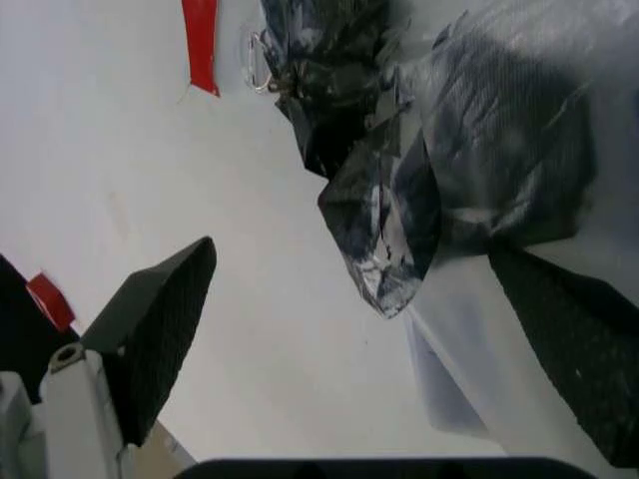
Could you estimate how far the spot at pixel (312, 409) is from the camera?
Roughly 33.2 cm.
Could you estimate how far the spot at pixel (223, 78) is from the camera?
Roughly 20.6 cm.
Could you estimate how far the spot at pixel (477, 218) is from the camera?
Roughly 11.7 cm.
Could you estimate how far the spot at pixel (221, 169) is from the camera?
Roughly 24.7 cm.
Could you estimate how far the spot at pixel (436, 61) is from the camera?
Roughly 10.9 cm.
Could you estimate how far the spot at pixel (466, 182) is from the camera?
Roughly 11.3 cm.
